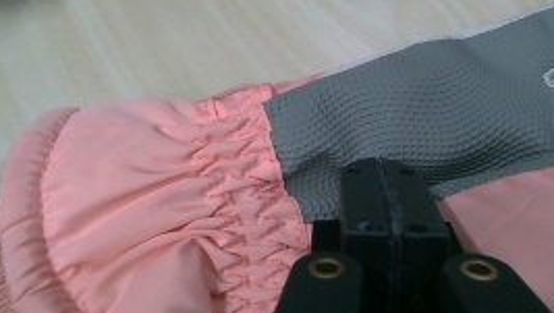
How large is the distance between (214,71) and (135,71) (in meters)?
0.030

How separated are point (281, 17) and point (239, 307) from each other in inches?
4.59

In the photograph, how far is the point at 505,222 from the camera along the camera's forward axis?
0.094 meters

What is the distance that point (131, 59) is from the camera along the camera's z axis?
0.178 m

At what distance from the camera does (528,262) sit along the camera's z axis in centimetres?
8.8

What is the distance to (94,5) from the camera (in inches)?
7.62

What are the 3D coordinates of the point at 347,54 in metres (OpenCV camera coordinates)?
(0.026, -0.037, 0.163)

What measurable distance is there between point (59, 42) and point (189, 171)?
10.4 cm

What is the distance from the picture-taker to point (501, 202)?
9.8cm

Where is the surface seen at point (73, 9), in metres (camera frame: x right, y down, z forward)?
(-0.082, -0.060, 0.195)

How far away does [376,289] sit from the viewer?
0.250 feet

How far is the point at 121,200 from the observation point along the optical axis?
11.4cm

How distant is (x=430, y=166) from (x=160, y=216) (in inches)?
2.63

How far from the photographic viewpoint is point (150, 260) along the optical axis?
10.3 centimetres

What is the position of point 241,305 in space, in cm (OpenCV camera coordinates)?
(-0.7, 3.2, 9.8)

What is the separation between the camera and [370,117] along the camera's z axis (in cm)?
11.4

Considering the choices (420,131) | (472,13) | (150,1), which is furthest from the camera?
(150,1)

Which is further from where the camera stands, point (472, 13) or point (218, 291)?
point (472, 13)

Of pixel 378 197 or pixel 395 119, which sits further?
pixel 395 119

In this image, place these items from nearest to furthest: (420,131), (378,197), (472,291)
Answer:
(472,291)
(378,197)
(420,131)

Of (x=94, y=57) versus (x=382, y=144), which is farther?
(x=94, y=57)

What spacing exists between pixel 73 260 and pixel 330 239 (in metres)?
0.058

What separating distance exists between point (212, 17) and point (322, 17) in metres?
0.043
